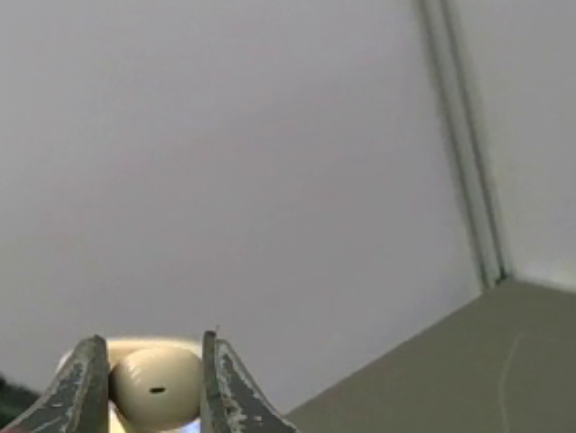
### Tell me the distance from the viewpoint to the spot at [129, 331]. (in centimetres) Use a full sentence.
The distance from the camera to the spot at [129, 331] comes out to 71.7 centimeters.

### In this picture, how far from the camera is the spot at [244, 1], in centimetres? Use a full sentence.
The z-distance from the camera to the spot at [244, 1] is 74.8 centimeters.

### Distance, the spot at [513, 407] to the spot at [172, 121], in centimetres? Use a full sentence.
The Euclidean distance from the spot at [513, 407] to the spot at [172, 121] measures 38.1 centimeters.

